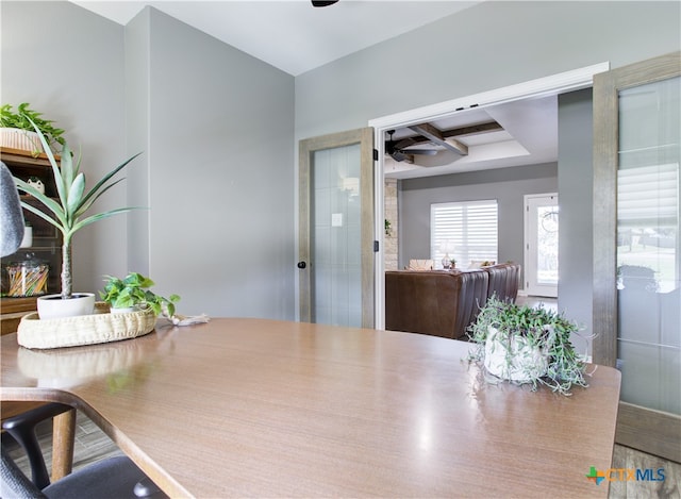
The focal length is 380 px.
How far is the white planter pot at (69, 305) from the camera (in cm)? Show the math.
Edges: (36, 307), (95, 302)
True size ~ 18.7 cm
Apparent size = sqrt((95 - 36)**2 + (307 - 302)**2) = 59 px
Distance from the camera = focal length * true size / apparent size = 380 * 18.7 / 59 = 120.4 cm
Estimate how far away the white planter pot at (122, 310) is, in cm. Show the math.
Edges: (109, 310), (137, 310)
True size ~ 9.3 cm
Apparent size = 137 - 109 = 28 px
Distance from the camera = focal length * true size / apparent size = 380 * 9.3 / 28 = 126.2 cm
